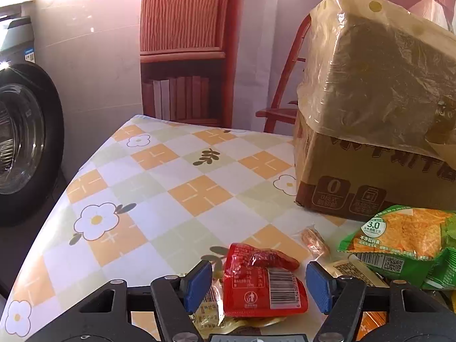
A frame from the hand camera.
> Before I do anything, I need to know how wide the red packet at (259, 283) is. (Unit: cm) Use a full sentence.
Side to side, the width of the red packet at (259, 283) is about 6.1 centimeters.
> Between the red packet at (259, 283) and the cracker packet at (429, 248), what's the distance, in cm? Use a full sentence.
The cracker packet at (429, 248) lies at a distance from the red packet at (259, 283) of about 13.3 centimeters.
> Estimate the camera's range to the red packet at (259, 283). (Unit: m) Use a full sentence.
The red packet at (259, 283) has a depth from the camera of 0.187 meters.
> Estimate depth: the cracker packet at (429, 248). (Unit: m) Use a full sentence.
The camera is separated from the cracker packet at (429, 248) by 0.149 meters.
